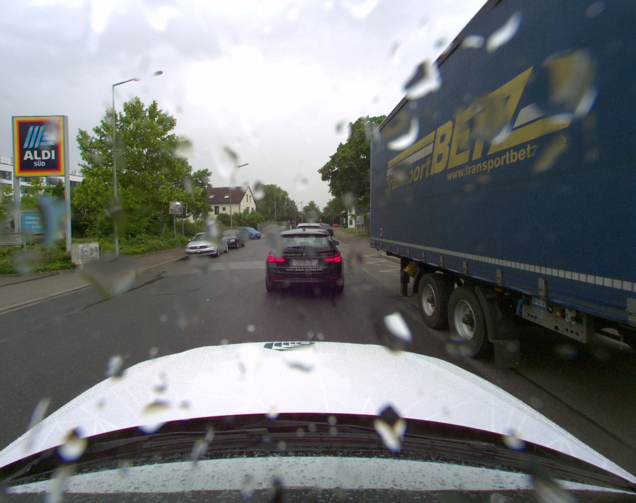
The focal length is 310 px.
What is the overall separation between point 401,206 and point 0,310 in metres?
8.43

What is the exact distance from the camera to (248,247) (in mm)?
23044

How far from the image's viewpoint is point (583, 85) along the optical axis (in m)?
2.17

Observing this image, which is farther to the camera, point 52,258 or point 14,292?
point 52,258

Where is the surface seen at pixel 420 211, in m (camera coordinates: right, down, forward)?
(1.51, -0.62, 4.84)

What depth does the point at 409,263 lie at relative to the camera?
6295 mm

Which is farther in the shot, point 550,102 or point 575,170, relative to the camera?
point 550,102

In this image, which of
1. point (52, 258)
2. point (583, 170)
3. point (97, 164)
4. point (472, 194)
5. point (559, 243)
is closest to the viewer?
point (583, 170)

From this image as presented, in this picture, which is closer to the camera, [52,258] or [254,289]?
[254,289]

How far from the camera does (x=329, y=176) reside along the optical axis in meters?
32.9

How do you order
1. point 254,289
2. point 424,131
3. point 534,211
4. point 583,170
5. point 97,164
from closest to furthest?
point 583,170, point 534,211, point 424,131, point 254,289, point 97,164

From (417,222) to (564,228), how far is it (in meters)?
2.58

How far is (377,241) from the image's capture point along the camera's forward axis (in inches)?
288

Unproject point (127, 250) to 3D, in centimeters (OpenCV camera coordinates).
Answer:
(-984, -4, 1507)

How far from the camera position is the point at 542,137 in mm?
2517

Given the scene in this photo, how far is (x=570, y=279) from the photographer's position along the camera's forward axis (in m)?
2.40

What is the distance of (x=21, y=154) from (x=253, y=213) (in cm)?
4676

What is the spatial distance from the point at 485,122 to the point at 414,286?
9.99ft

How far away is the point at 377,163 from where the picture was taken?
7.21 m

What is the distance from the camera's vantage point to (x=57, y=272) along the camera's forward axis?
33.8ft

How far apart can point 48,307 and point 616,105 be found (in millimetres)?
8718

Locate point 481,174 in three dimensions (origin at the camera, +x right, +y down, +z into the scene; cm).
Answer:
(164, -79, 332)

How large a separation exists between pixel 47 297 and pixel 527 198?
976 centimetres
